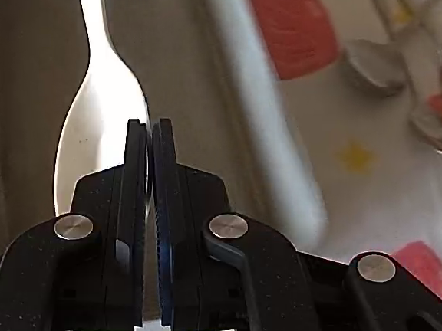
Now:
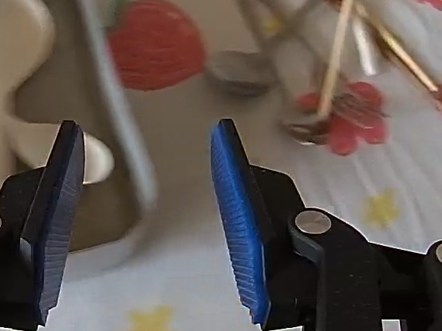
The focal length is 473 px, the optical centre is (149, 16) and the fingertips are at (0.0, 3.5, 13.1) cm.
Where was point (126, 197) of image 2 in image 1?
[260, 207]
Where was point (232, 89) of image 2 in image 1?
[366, 85]
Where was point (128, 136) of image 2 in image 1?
[273, 132]
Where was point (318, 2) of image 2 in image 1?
out of view
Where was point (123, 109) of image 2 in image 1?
[271, 101]
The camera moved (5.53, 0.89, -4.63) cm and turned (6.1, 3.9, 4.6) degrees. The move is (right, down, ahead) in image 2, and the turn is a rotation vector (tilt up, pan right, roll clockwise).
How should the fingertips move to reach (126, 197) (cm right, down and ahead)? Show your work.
Same point in image 1: (260, 207)
Lens distortion: too large to triangulate
Depth ≈ 23.5 cm
Right of the camera ≈ -1.2 cm
Down from the camera ≈ 9.5 cm
Offset = (right, down, depth) - fingertips = (-1.2, 9.5, 23.5) - (0.0, 3.5, 13.1) = (-1.2, 6.0, 10.4) cm
Between the fingers? no
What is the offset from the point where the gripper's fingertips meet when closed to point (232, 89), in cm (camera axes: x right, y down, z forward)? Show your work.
Same point in image 1: (366, 85)
Lens distortion: too large to triangulate
Depth ≈ 29.1 cm
Right of the camera = (x - centre x) × depth / focal length = (232 - 149) × 29.1 / 473 = 5.1 cm
Down from the camera = (y - centre y) × depth / focal length = (89 - 16) × 29.1 / 473 = 4.5 cm
Offset = (right, down, depth) - fingertips = (5.1, 4.5, 29.1) - (0.0, 3.5, 13.1) = (5.1, 1.0, 16.0) cm
Between the fingers? no
